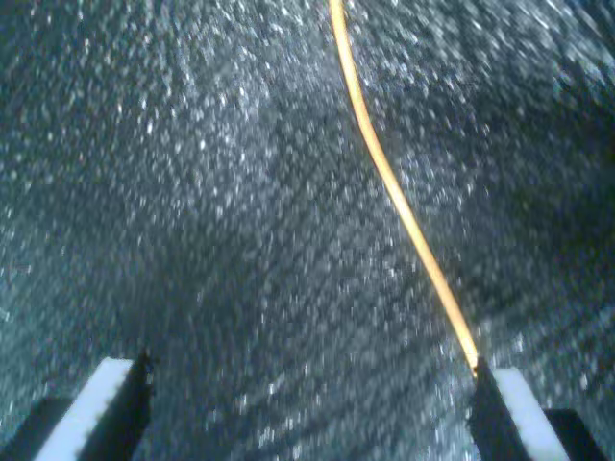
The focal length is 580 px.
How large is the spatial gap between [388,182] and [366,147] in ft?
0.07

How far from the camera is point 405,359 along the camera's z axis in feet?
0.97

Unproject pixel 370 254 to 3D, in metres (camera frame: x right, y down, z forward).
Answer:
(0.028, 0.013, 0.297)

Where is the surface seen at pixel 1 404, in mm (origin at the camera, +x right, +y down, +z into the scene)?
(-166, 93, 311)

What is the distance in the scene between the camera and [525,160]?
293 mm

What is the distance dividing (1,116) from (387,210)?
0.673 ft

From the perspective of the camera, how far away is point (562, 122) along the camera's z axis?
0.959 feet

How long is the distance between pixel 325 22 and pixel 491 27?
0.08 meters

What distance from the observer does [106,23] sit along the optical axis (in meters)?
0.30

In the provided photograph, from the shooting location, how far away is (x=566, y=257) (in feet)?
0.96

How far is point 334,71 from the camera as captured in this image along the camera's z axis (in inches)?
11.65

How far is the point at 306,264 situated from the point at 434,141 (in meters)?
0.09

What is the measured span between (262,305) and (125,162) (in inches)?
4.02

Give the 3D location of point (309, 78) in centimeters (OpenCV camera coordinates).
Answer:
(-0.2, -7.6, 29.7)

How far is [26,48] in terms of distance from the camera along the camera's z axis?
0.993 ft

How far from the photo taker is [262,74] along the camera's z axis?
29.8 cm

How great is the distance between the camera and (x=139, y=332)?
304mm
